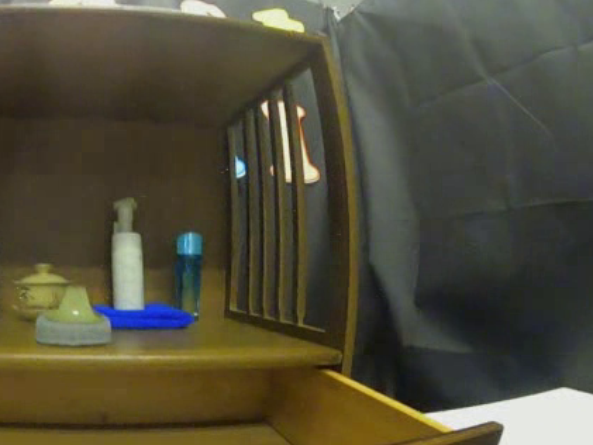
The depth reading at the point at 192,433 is 17.6 inches.
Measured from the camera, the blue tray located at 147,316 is 20.8 inches away.
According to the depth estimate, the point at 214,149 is 31.0 inches from the camera.
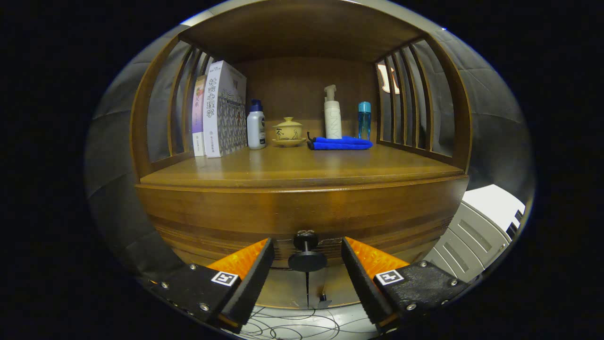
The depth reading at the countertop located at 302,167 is 7.2 inches.
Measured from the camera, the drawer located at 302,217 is 5.8 inches away.
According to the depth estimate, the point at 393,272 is 2.4 inches from the camera.
